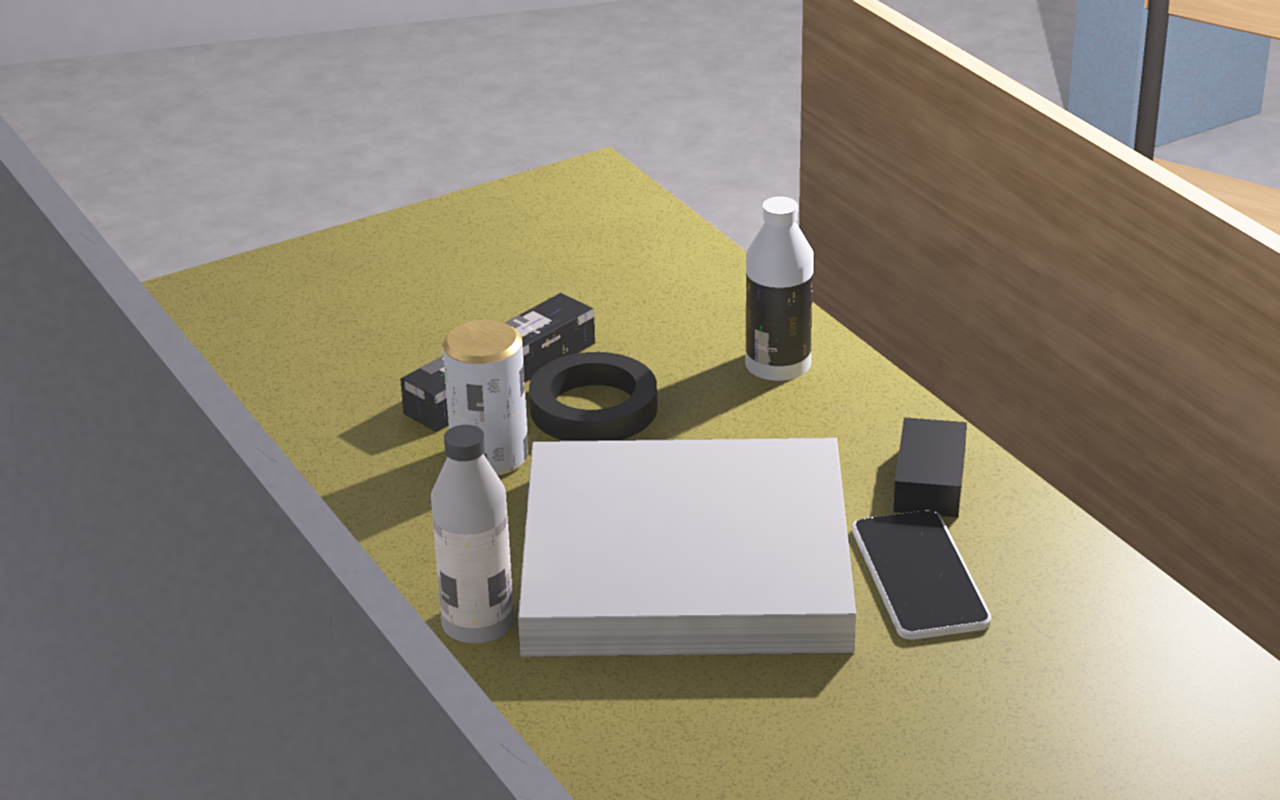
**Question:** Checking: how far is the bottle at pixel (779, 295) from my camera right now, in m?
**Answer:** 2.1

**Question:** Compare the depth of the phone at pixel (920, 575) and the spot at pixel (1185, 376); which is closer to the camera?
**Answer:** phone at pixel (920, 575)

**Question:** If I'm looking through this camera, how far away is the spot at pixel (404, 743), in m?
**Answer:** 1.1

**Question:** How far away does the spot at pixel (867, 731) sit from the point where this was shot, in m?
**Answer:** 1.7

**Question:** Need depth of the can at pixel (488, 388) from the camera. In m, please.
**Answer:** 2.0

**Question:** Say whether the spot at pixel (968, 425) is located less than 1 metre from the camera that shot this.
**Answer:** no

